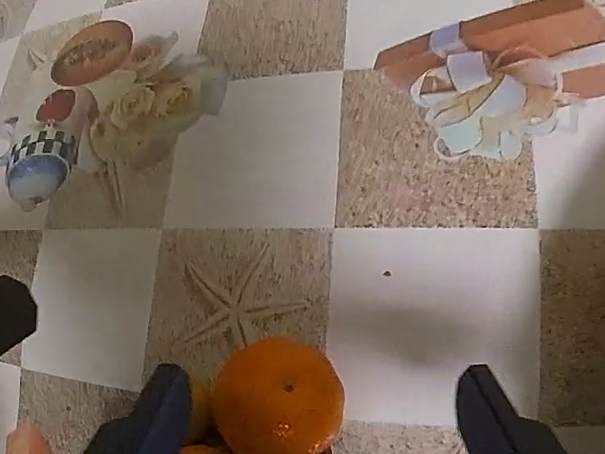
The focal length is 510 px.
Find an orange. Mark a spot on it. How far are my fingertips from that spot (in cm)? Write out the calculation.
Where the fingertips would meet: at (323, 383), depth ≈ 12.9 cm
Orange: at (278, 396), depth ≈ 12.9 cm
Ahead = object depth − fingertip depth = 12.9 − 12.9 = 0.0 cm
Right of the fingertips ≈ -1.2 cm
Down from the fingertips ≈ 0.4 cm
Total distance = √(ahead² + right² + down²) = √(0.0² + (-1.2)² + 0.4²) = 1.3 cm
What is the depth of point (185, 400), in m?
0.107
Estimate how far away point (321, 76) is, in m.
0.185
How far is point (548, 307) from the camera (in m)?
0.144
